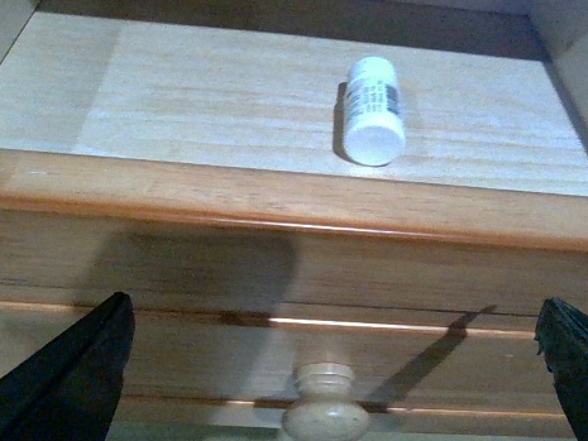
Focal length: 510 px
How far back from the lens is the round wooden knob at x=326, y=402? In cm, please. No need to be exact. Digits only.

14

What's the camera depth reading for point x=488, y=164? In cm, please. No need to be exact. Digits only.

26

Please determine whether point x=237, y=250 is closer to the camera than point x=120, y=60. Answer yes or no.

yes

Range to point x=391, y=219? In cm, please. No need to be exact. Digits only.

10

